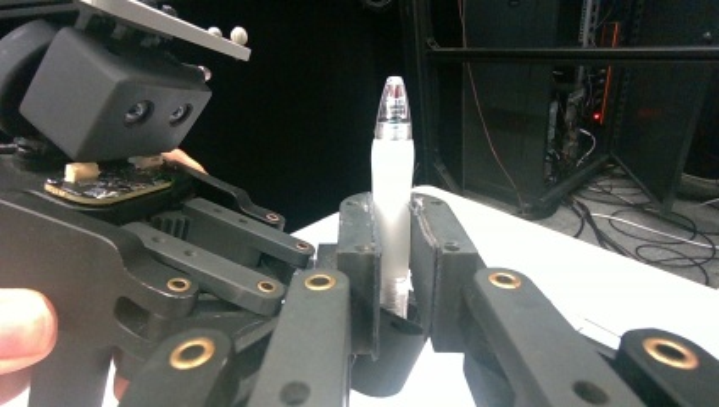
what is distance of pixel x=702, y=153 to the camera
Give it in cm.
155.8 cm
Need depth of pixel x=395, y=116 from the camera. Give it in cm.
11.3 cm
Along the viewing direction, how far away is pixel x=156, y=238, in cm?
8.9 cm
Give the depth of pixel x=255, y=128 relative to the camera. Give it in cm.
92.7 cm
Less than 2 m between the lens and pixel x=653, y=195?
yes
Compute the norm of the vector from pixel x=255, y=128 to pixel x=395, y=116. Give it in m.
0.873 m
